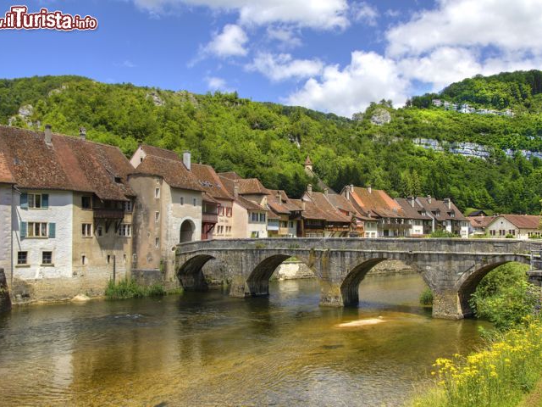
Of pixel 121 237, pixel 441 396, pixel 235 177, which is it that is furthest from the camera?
pixel 235 177

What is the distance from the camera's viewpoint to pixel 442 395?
50.6ft

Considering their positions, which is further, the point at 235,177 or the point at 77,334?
the point at 235,177

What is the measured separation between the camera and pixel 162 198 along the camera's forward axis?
49711mm

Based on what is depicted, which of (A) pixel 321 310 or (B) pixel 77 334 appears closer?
(B) pixel 77 334

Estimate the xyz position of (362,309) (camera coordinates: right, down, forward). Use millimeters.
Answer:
(6993, 8101, 39944)

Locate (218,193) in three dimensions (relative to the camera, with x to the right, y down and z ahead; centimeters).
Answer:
(-631, -116, 6215)

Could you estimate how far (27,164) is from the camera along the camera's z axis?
42883mm

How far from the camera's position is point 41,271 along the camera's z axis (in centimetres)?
4196

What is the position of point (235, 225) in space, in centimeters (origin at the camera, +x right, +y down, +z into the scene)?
(-446, 278, 6454)

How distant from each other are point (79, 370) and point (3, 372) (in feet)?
11.0

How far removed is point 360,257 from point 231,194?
96.2 ft

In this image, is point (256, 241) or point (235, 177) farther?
point (235, 177)

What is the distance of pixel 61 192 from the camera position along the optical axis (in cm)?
4324

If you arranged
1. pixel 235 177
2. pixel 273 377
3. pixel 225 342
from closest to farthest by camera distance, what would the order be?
pixel 273 377
pixel 225 342
pixel 235 177

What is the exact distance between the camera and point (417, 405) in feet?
49.0

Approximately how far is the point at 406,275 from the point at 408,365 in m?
46.8

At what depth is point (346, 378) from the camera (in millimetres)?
22864

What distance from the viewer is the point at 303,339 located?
30.3 metres

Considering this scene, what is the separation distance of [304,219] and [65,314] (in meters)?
41.3

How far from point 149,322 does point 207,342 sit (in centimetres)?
725

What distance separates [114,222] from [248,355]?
83.0 feet

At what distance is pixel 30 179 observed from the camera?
41.8 m
